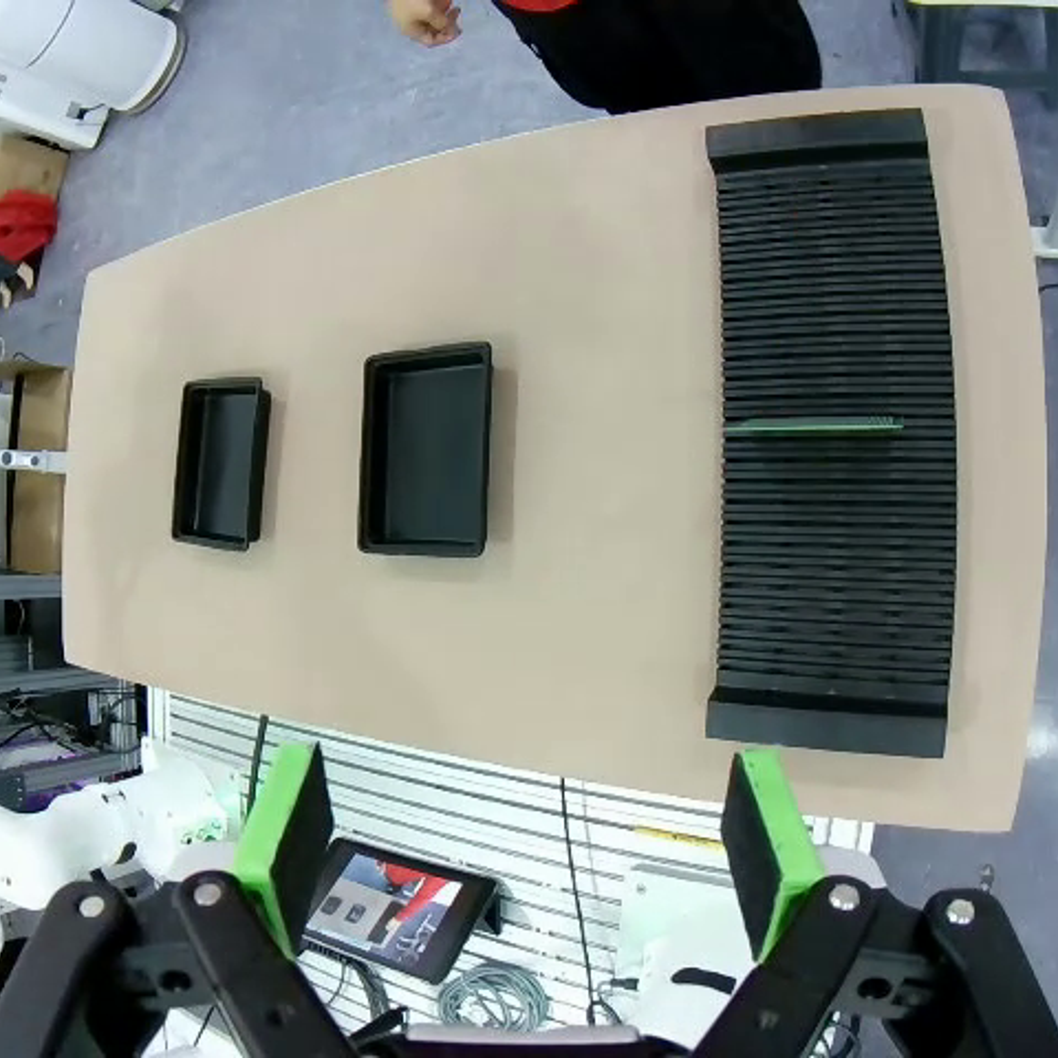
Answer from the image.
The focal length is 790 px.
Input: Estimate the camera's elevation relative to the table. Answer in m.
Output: It's 0.616m up.
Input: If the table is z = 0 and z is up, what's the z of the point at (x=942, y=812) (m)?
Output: Its height is 0.000m.
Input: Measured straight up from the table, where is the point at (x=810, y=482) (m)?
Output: It's 0.022m up.
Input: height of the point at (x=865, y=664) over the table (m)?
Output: Its height is 0.023m.
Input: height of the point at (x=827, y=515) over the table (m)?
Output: Its height is 0.022m.
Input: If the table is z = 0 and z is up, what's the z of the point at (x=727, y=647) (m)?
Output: Its height is 0.023m.
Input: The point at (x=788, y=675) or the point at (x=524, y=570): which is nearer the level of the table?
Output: It's the point at (x=524, y=570).
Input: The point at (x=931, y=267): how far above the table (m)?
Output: Its height is 0.022m.
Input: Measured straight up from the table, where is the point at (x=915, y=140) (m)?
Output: It's 0.046m up.
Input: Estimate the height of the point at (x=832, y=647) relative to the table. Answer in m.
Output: Its height is 0.023m.
